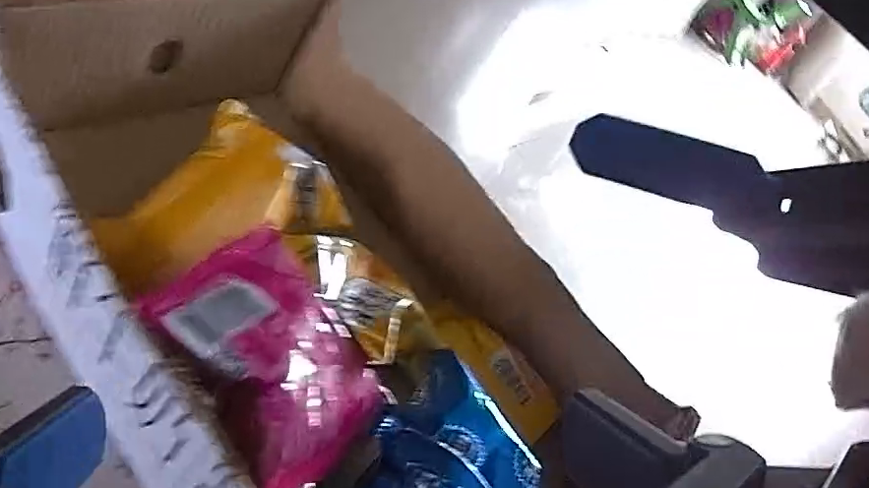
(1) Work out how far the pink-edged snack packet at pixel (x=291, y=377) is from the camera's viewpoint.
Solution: Approx. 0.218m.
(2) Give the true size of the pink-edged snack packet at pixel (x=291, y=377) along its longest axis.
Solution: Approx. 0.078m.
